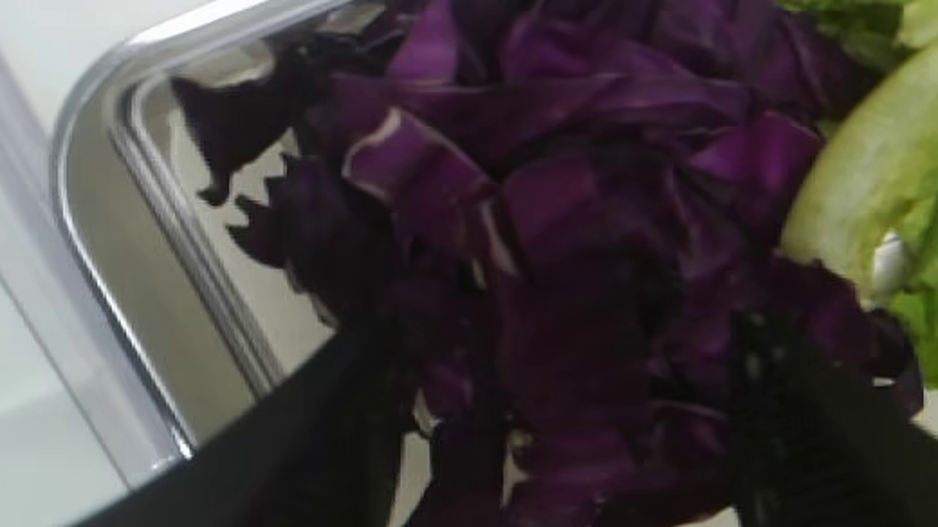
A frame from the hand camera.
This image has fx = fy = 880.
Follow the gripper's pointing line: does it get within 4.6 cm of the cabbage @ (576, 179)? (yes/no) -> Yes
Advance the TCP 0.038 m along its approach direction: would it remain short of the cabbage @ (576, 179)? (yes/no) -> No
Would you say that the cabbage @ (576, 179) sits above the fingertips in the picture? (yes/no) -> Yes
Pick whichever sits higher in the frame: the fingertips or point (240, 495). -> The fingertips
